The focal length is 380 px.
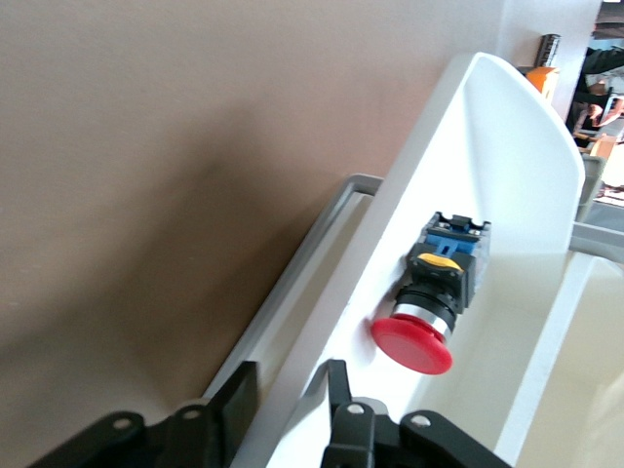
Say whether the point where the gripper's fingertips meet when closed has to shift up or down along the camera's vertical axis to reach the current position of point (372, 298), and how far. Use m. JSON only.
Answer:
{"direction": "up", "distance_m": 0.030}

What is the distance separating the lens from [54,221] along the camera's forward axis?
0.203m

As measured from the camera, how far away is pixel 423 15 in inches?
16.06

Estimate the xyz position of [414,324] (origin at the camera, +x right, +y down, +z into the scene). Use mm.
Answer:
(51, 44, 193)

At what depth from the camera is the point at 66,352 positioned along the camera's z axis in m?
0.230

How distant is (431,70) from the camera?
0.461m

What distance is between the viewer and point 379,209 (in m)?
0.170

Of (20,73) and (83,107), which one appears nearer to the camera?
(20,73)

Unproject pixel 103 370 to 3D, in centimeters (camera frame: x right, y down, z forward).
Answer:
(-14.3, 8.9, 25.3)

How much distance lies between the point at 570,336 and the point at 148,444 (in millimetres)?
386

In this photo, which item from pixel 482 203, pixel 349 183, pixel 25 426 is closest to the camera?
pixel 25 426

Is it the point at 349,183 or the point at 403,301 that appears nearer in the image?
the point at 403,301

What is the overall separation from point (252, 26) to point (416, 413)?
0.254 metres

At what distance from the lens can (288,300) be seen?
35.4cm

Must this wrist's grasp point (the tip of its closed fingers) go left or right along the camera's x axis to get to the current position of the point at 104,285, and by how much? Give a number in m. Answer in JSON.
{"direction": "left", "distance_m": 0.121}

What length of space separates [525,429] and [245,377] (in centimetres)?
24.5

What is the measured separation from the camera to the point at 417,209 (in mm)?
219

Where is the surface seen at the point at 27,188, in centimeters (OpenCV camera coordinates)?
(-14.5, -2.5, 18.9)

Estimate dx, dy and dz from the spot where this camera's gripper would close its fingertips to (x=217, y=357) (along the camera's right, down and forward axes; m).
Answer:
(-0.076, 0.044, 0.171)

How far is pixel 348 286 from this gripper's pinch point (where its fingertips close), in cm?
5.0

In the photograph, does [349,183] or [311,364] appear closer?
[311,364]

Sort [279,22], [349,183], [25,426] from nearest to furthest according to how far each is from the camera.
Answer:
[25,426], [279,22], [349,183]

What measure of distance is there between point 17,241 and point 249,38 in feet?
0.614

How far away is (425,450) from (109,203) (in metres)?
0.209

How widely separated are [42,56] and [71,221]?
84 millimetres

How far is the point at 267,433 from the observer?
13.2cm

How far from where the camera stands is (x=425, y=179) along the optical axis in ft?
0.720
